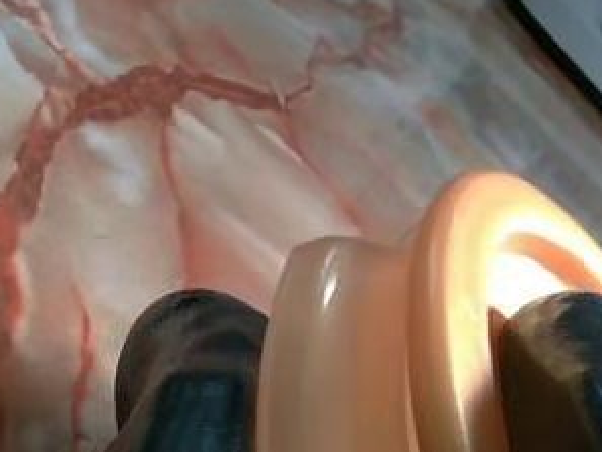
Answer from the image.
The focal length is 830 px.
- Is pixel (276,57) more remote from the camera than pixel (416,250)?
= yes
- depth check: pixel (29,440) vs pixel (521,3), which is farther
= pixel (521,3)
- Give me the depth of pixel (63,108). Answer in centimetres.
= 19.2
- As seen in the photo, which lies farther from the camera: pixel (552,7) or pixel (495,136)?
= pixel (552,7)
